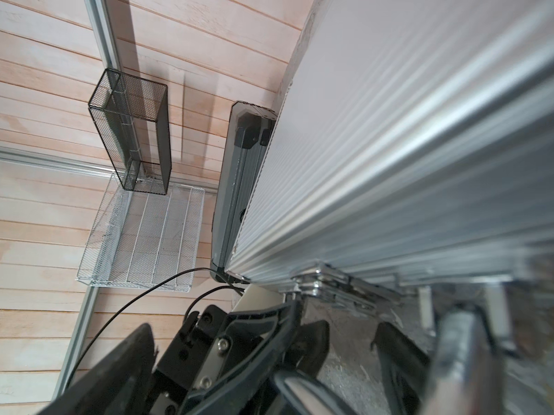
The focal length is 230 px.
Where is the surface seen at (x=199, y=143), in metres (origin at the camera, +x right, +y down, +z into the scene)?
(-0.256, -0.198, 0.754)

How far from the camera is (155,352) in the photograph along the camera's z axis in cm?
10.1

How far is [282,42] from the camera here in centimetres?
48.7

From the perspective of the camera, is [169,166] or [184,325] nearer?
[184,325]

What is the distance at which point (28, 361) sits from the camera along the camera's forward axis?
1.979 ft

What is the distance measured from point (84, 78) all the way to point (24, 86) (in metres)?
0.172

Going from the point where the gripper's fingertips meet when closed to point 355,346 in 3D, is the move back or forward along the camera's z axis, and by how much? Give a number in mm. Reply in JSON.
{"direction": "forward", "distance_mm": 108}

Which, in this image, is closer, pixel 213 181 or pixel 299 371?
pixel 299 371

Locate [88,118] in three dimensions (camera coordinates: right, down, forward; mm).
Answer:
(-552, -244, 653)

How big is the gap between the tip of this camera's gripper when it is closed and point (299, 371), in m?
0.020

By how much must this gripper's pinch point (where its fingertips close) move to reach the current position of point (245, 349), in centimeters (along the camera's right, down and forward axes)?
(-1.7, 3.3, 5.0)

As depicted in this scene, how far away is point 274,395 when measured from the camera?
0.111 m

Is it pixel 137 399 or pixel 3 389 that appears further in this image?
pixel 3 389

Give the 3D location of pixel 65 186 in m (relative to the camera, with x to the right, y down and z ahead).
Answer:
(-0.748, -0.069, 0.786)

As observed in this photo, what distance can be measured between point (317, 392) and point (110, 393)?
67 millimetres

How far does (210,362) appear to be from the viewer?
139 mm

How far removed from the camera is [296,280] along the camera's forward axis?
110mm

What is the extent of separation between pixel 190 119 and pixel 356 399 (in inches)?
27.25

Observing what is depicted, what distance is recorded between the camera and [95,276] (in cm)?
65.4

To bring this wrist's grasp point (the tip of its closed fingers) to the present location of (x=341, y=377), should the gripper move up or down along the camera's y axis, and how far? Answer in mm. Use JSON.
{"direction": "down", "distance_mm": 95}

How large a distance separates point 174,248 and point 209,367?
2.240ft

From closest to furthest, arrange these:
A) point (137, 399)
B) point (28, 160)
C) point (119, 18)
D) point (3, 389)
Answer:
point (137, 399) → point (119, 18) → point (3, 389) → point (28, 160)

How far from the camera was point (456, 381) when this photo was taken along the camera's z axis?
0.047m

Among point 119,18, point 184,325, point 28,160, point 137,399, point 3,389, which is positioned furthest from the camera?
point 28,160

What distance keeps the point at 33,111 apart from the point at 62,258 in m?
0.417

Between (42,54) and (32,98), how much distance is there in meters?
0.167

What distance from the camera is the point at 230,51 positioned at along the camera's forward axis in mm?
504
